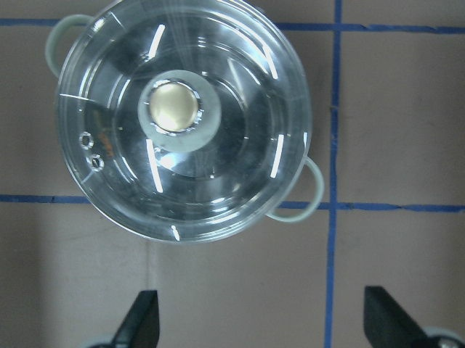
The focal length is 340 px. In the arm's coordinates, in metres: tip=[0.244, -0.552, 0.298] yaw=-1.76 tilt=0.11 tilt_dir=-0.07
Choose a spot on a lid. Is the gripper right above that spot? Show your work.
Lid: at (183, 103)
Where the gripper would land: (247, 220)
Error right in the picture: about -0.051 m
Error up in the picture: about 0.117 m
Picture right, in the arm's axes = (cos(yaw), sin(yaw)) = (cos(-1.76), sin(-1.76)) = (-0.188, -0.982)
Picture up, in the arm's axes = (-sin(yaw), cos(yaw)) = (0.982, -0.188)
Move = error right * picture right + error up * picture up = -0.051 * (-0.188, -0.982) + 0.117 * (0.982, -0.188) = (0.124, 0.028) m
Goal = tip + move = (0.244, -0.552) + (0.124, 0.028) = (0.368, -0.524) m
Length of the move = sqrt(0.124^2 + 0.028^2) = 0.127 m
Lined up (within 0.02 m)? 0.127 >= 0.02, so no
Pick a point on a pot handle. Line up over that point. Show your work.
Pot handle: at (75, 19)
Where the gripper would land: (247, 220)
Error right in the picture: about -0.197 m
Error up in the picture: about 0.246 m
Picture right, in the arm's axes = (cos(yaw), sin(yaw)) = (cos(-1.76), sin(-1.76)) = (-0.188, -0.982)
Picture up, in the arm's axes = (-sin(yaw), cos(yaw)) = (0.982, -0.188)
Move = error right * picture right + error up * picture up = -0.197 * (-0.188, -0.982) + 0.246 * (0.982, -0.188) = (0.279, 0.147) m
Goal = tip + move = (0.244, -0.552) + (0.279, 0.147) = (0.523, -0.405) m
Length of the move = sqrt(0.279^2 + 0.147^2) = 0.315 m
Lined up already (within 0.02 m)? 0.315 >= 0.02, so no
